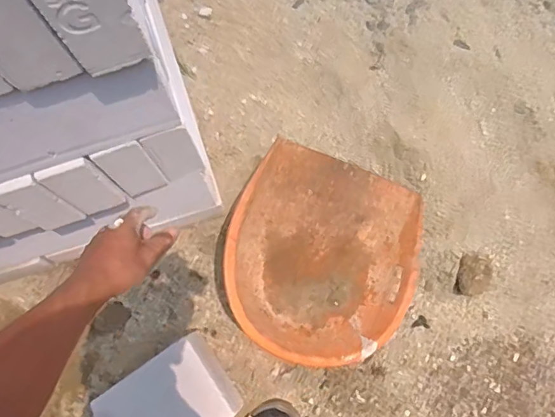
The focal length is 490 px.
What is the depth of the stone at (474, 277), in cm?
121.9
